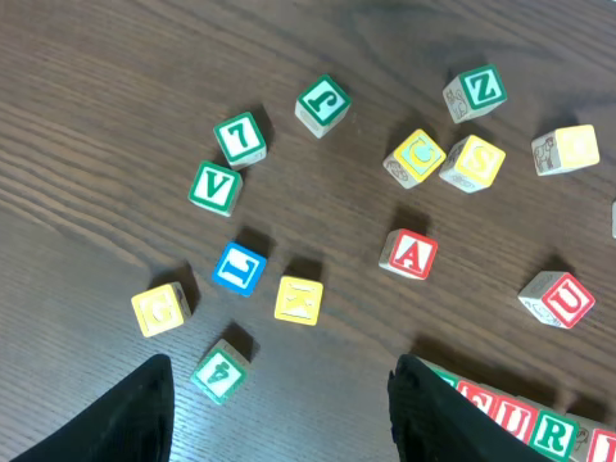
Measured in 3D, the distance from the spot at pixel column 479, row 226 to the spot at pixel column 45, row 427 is 14.6 in.
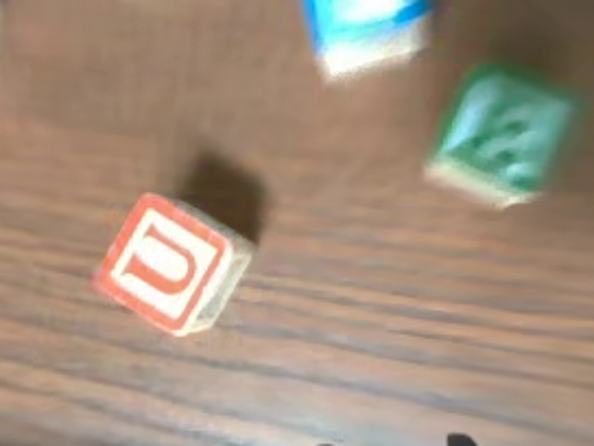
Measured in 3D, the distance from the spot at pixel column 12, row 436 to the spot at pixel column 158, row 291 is 3.3 in.
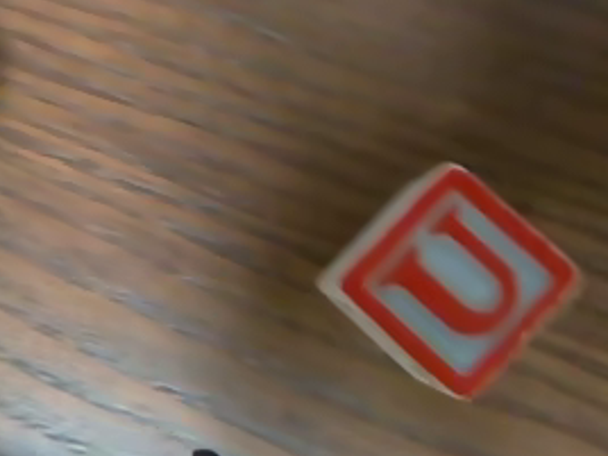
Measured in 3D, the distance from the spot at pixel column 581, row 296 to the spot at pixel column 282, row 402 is 2.6 in.
